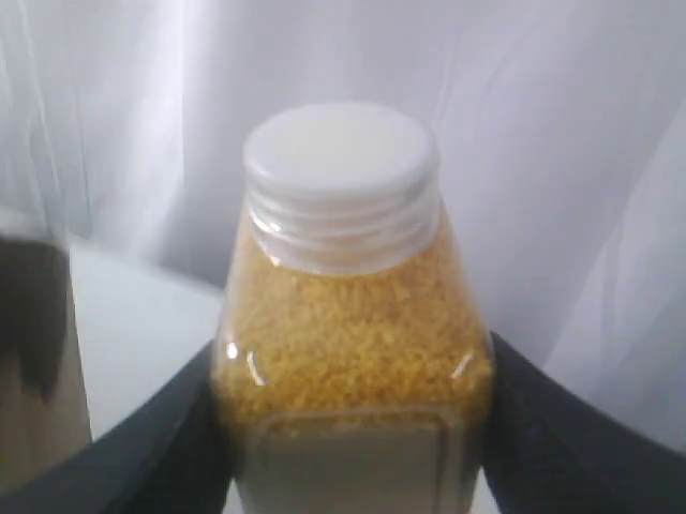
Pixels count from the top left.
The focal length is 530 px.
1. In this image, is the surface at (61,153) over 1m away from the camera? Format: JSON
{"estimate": false}
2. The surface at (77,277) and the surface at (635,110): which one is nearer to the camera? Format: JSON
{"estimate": "surface at (635,110)"}
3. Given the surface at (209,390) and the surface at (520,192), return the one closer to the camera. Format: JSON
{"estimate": "surface at (209,390)"}
